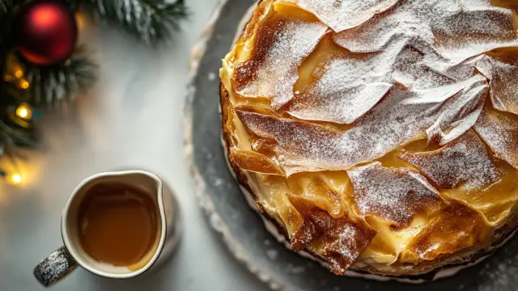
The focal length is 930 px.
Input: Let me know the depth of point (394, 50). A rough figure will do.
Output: Its depth is about 563mm.
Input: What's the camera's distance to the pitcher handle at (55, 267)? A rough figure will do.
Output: Looks like 616mm.
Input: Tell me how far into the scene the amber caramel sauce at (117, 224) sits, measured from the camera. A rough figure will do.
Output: Somewhere near 649mm.
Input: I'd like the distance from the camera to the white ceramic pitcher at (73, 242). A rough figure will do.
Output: Roughly 623mm from the viewpoint.
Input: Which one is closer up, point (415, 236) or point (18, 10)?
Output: Point (415, 236), it seems.
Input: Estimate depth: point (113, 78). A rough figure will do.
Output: 682mm from the camera.
